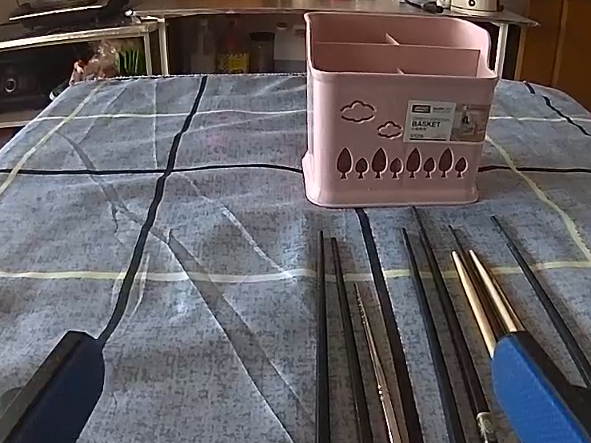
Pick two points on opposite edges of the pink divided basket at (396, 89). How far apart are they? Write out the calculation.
Real size ≈ 14.4 cm
Edge pixels: (307, 109), (489, 112)
Apparent size = √((489 − 307)² + (112 − 109)²) = 182 px
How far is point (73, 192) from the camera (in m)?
0.394
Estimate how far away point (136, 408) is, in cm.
21.7
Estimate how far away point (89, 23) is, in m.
1.268
